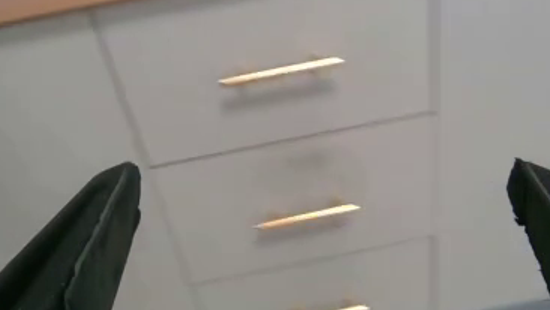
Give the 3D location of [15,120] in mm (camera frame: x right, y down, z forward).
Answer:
(-322, -42, 621)

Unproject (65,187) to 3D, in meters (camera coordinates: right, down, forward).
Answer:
(-0.288, 0.046, 0.680)

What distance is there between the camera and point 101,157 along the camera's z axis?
0.66 metres

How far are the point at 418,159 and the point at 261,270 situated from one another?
0.31 metres

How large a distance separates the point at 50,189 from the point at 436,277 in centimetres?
65.6

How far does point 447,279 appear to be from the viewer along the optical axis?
2.872 feet

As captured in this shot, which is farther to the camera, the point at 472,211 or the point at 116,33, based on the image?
the point at 472,211

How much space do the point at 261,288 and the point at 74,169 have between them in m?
0.36

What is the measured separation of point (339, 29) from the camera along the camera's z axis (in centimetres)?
61.3

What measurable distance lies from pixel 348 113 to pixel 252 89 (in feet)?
0.45

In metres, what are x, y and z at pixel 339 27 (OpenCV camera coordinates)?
(0.080, -0.157, 0.613)

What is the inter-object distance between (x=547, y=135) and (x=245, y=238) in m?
0.49

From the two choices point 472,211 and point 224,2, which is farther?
point 472,211

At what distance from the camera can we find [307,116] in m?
0.67

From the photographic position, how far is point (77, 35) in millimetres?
578

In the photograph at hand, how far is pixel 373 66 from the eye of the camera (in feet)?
2.12

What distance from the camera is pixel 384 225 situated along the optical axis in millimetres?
786

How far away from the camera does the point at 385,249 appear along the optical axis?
813mm

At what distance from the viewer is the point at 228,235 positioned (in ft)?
2.47

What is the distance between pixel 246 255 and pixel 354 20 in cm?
39.4
